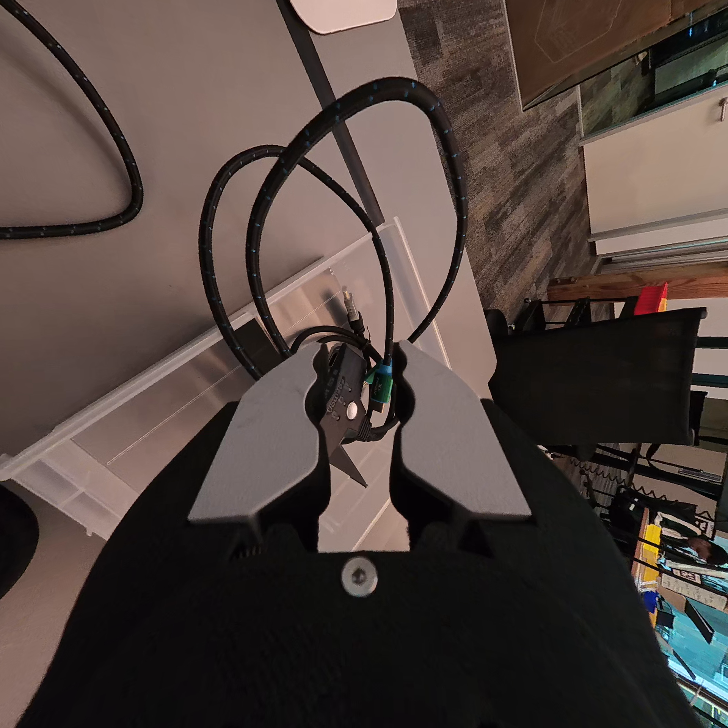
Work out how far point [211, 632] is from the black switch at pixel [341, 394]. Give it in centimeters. ~20.0 cm
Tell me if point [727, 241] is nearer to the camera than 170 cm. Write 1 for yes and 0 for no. 0
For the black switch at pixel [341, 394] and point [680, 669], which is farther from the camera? Point [680, 669]
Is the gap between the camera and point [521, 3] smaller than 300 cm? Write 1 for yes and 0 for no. 1
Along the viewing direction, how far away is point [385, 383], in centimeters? ~26.7 cm
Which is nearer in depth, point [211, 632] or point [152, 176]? Point [211, 632]
